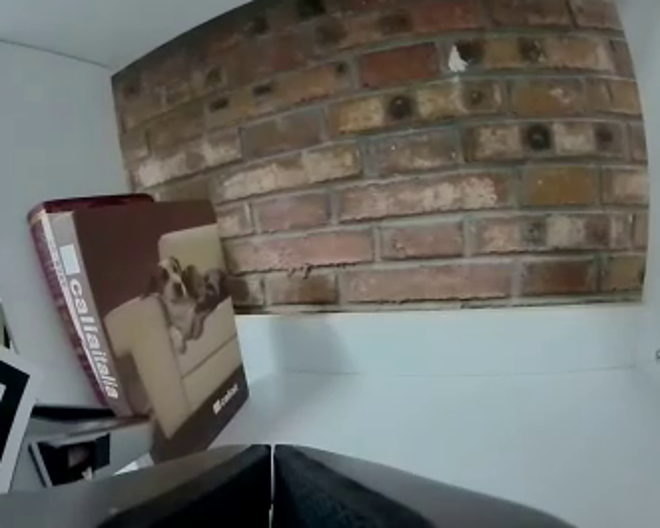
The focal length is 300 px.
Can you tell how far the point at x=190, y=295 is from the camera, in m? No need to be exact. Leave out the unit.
0.25
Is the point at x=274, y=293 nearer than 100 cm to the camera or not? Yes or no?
Yes.
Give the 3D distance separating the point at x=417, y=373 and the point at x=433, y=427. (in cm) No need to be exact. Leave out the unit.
10
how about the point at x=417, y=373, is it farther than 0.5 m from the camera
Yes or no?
No.
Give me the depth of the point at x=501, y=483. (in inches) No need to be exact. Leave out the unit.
8
